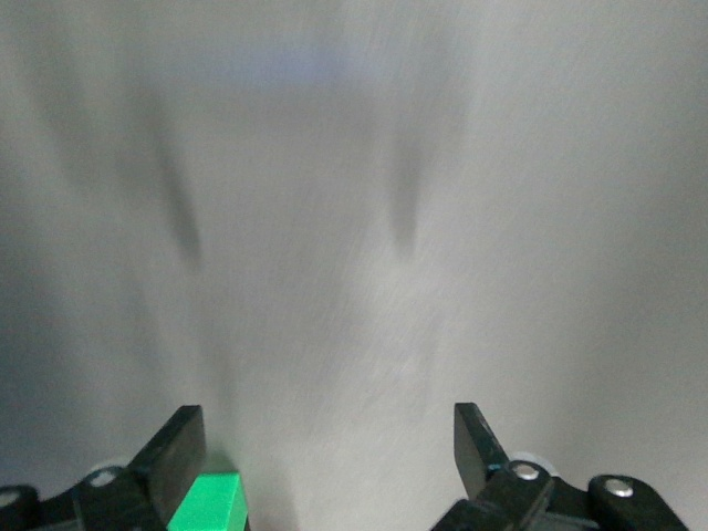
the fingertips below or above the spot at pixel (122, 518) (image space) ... Above.
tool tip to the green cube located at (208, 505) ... 0.102 meters.
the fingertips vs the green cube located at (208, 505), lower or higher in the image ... Higher.
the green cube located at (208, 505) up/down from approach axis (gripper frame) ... Down 0.062 meters.
